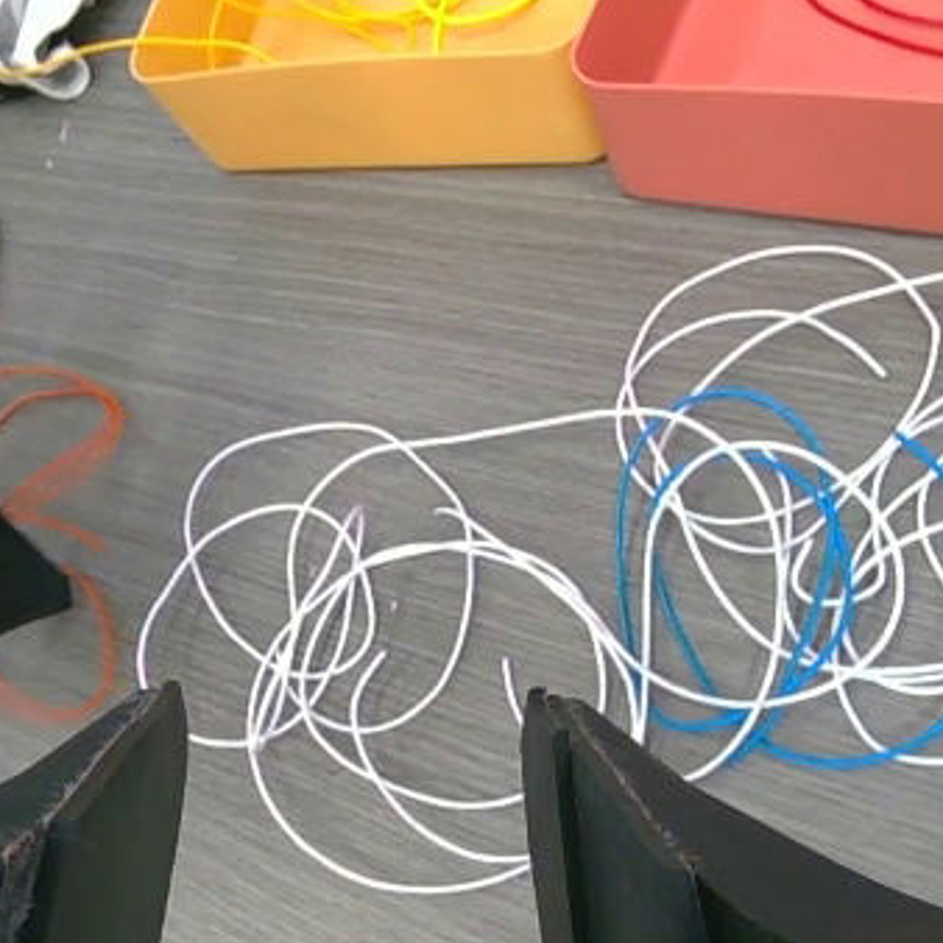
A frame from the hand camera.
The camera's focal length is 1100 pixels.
> Figure out whether the red tray at (740, 96) lies left or right of the hand.
right
> How much farther forward along the tool axis is the red tray at (740, 96) than the fingertips? Report lengths in inches. Roughly is fine.
8
> The yellow tray at (486, 101) - right of the hand or not?
yep
> what's the forward distance to the yellow tray at (486, 101) from the fingertips along the tool axis
Report lengths in inches. Roughly is fine.
11
